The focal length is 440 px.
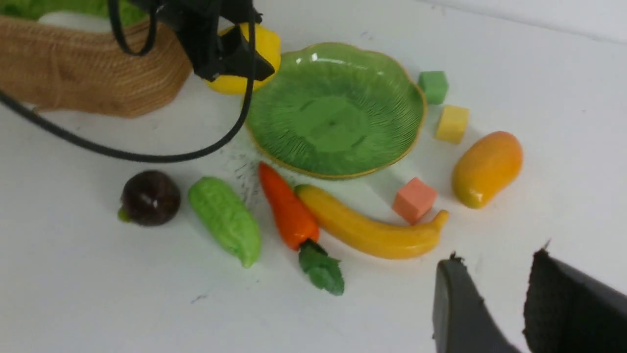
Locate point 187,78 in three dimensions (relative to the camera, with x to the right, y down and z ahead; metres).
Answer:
(-0.209, -0.164, 0.687)

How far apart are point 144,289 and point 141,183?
11.5 centimetres

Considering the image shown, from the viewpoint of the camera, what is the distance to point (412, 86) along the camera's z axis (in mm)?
636

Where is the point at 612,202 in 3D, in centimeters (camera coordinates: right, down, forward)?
(36.8, 2.3, 56.9)

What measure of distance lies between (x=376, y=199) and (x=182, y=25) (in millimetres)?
307

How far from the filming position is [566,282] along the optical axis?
10.2 centimetres

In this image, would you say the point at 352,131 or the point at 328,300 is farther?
the point at 352,131

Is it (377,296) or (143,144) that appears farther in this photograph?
(143,144)

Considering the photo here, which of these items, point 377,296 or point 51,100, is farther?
point 51,100

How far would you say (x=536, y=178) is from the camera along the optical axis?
0.590 metres

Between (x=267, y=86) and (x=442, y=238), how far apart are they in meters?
0.325

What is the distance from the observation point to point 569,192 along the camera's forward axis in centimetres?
57.8

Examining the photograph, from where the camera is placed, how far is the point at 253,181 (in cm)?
57.6

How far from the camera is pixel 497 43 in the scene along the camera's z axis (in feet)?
2.480

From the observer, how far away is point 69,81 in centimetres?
56.3

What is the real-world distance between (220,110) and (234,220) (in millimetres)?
228

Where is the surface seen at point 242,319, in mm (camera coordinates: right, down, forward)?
(-85, 142, 468)

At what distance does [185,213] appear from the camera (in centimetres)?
54.3

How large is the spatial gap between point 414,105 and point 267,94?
0.689ft

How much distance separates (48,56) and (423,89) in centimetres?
48.9

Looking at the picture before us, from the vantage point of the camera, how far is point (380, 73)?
2.168 feet
